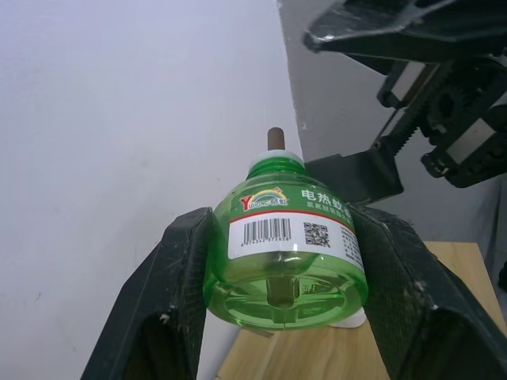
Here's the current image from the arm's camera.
- Is the bottle at (283,267) small enough across to fit a 0.73 in opening?
- no
- Longest visible extent of the bottle at (283,267)? (in inches)
- 2.2 in
- what depth is the bottle at (283,267) at
(in inches)
- 2.7 in
